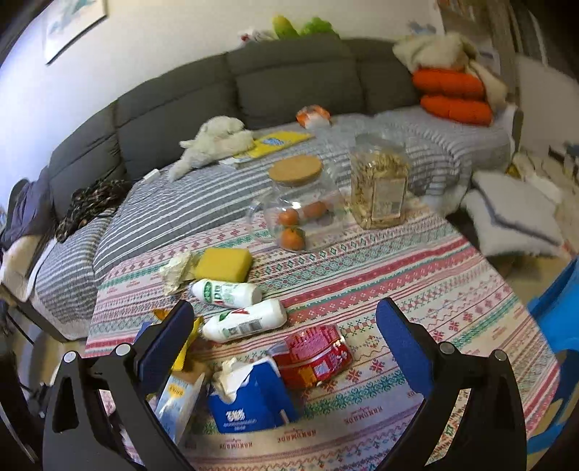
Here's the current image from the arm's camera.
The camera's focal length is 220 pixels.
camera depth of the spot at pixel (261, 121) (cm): 83.1
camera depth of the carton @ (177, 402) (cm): 16.7
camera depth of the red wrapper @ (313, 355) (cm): 20.9
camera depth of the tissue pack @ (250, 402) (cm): 16.7
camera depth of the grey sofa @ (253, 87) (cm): 77.8
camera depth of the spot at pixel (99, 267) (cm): 44.9
